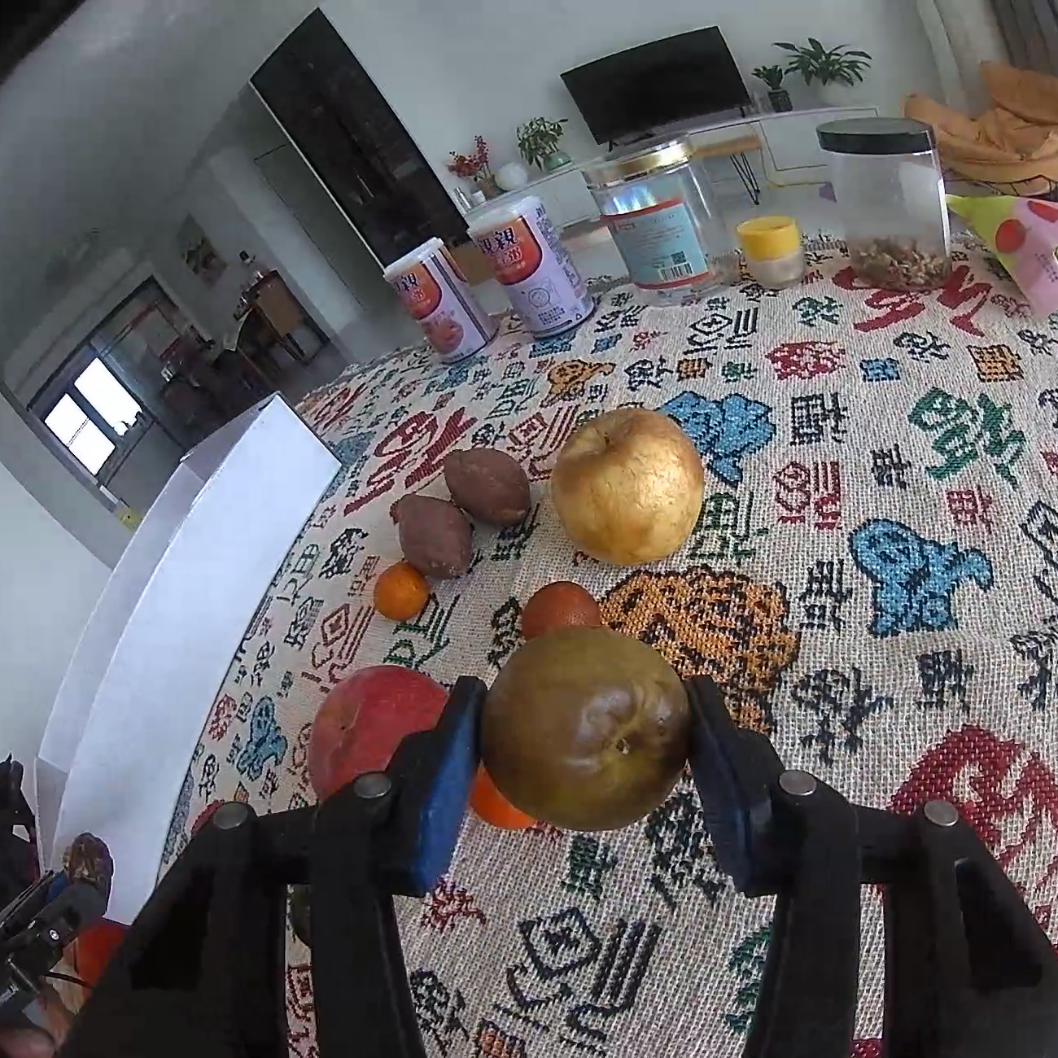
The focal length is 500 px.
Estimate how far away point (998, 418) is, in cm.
16.6
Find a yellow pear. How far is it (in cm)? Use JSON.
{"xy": [627, 489], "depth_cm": 17.4}
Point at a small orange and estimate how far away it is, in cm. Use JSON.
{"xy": [401, 591], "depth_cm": 24.3}
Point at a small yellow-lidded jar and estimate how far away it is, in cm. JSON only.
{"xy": [771, 249], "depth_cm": 27.9}
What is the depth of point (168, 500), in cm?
47.0
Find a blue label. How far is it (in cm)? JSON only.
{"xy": [660, 225], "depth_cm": 28.9}
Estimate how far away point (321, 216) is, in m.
3.04
